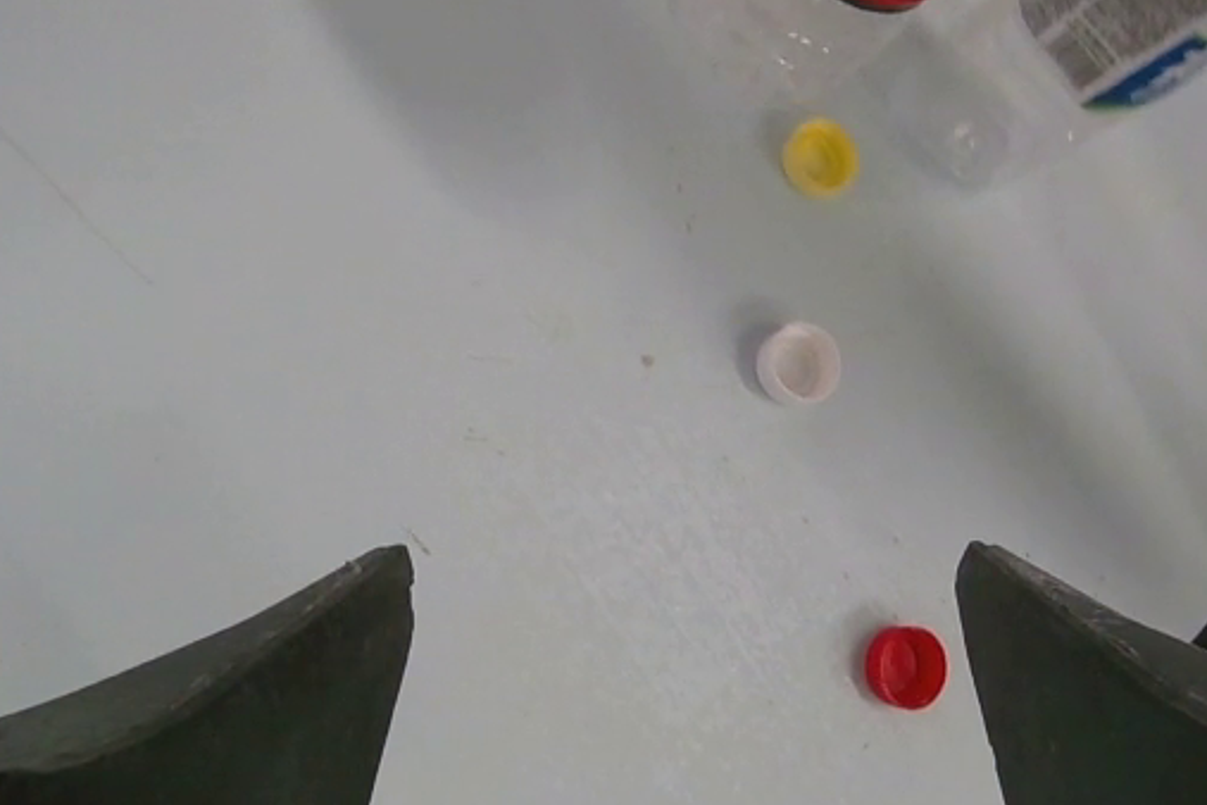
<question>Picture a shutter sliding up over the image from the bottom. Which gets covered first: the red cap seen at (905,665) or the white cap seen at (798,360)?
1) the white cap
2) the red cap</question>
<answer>2</answer>
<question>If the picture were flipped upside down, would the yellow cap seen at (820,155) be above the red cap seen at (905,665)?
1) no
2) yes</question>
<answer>1</answer>
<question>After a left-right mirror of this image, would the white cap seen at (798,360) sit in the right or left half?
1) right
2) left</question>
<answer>2</answer>
